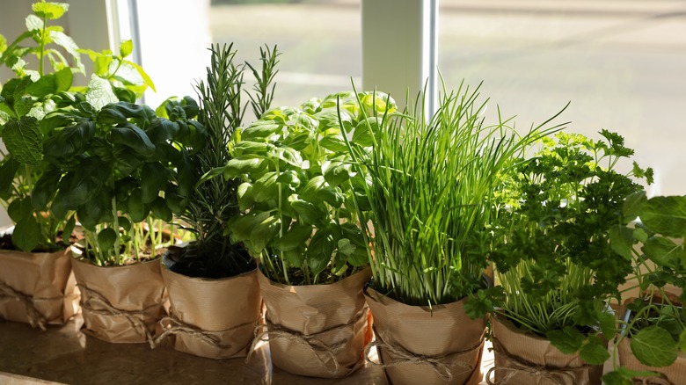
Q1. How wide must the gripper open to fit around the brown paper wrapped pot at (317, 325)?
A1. approx. 12 cm

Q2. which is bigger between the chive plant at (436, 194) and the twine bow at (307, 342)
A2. the chive plant

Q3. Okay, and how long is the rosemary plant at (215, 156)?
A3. approx. 27 cm

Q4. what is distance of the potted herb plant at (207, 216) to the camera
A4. approx. 127 cm

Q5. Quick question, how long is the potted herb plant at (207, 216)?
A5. approx. 36 cm

